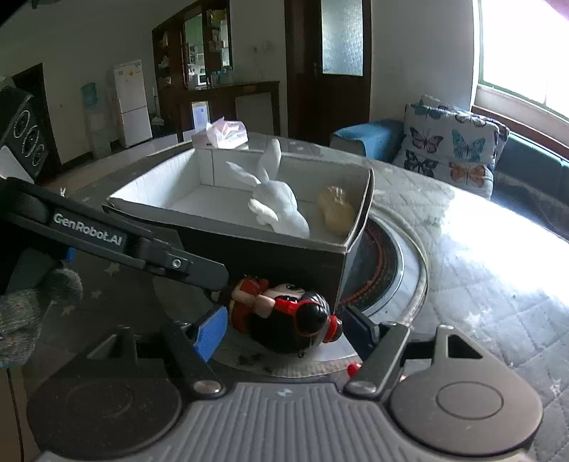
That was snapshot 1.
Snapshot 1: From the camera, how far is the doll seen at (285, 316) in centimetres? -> Approximately 16 centimeters.
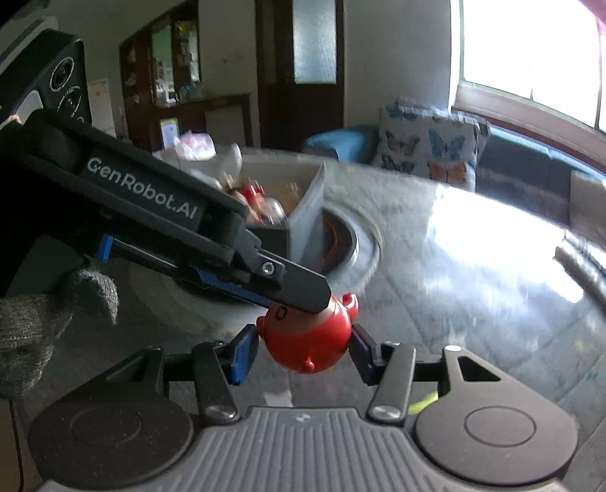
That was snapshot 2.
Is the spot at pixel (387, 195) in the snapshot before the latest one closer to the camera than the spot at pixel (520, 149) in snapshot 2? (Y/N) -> Y.
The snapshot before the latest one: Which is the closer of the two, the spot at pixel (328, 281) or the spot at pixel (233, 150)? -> The spot at pixel (328, 281).
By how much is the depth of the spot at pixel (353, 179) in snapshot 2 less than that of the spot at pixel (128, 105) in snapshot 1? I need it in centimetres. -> 257 centimeters.
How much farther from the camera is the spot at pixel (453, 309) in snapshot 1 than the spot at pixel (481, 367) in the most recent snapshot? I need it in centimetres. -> 14 centimeters.
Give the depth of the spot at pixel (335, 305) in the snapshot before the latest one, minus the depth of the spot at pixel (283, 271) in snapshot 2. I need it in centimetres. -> 10 centimeters.
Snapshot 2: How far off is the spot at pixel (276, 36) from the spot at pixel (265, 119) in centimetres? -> Approximately 85 centimeters.
